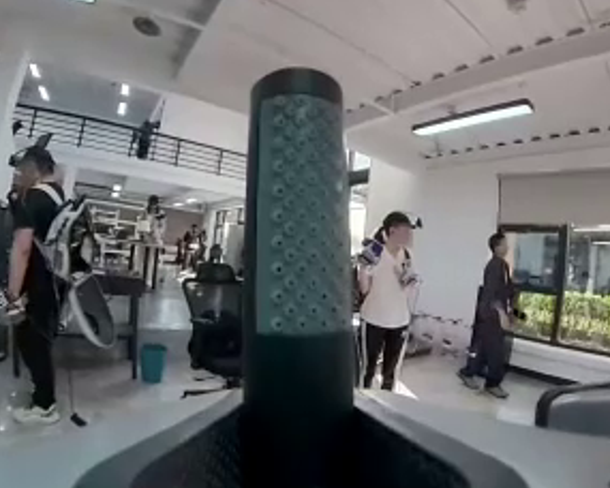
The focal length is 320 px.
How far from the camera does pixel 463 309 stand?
13.613ft

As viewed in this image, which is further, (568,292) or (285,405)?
(568,292)

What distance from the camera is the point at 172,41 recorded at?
2398 mm

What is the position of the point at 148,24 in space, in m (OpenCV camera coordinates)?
(-0.967, -1.372, 1.656)

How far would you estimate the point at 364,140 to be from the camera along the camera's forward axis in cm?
414.0

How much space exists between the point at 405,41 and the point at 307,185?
2.695m

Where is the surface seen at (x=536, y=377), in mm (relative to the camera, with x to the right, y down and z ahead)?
(2844, 1654, 3379)

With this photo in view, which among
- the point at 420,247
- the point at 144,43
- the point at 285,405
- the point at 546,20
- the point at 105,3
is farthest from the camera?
the point at 420,247

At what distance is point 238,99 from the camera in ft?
10.263

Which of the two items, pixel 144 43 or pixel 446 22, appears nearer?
pixel 446 22

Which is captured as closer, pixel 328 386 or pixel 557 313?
pixel 328 386

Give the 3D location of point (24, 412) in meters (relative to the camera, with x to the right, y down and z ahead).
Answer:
(-1.701, 1.047, 1.470)

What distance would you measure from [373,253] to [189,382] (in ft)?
5.935

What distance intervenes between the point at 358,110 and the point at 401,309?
2.376 meters

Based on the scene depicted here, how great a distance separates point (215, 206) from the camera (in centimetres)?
525.1

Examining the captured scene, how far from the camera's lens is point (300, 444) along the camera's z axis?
0.244 ft

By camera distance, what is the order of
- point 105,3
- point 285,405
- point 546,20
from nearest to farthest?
point 285,405 → point 546,20 → point 105,3

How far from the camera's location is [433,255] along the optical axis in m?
4.525

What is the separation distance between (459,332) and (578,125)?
296.3cm

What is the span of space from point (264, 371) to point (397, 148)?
4772 mm

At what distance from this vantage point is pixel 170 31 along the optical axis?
2.245 m

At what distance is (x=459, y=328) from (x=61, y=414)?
4426 mm

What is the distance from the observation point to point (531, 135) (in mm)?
3382
